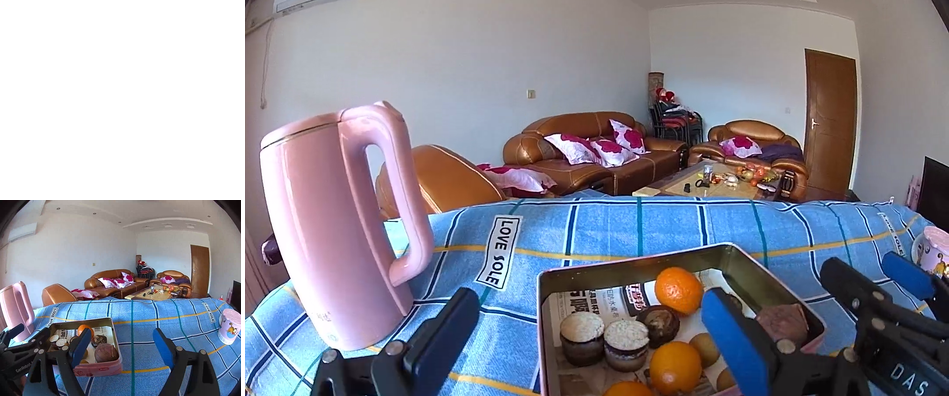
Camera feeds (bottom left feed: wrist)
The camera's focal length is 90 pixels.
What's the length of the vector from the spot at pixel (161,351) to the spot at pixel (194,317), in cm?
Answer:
I get 26 centimeters.
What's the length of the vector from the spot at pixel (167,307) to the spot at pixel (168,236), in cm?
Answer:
I get 433 centimeters.
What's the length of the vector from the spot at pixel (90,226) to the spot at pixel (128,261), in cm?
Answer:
I get 215 centimeters.
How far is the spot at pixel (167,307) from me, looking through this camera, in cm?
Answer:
Somewhere near 28 centimeters.
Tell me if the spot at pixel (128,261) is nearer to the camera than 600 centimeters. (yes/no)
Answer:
Yes
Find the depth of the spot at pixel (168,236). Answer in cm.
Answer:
Depth: 285 centimeters.
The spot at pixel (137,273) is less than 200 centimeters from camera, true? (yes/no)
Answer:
No
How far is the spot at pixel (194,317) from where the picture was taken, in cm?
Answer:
Approximately 24 centimeters.
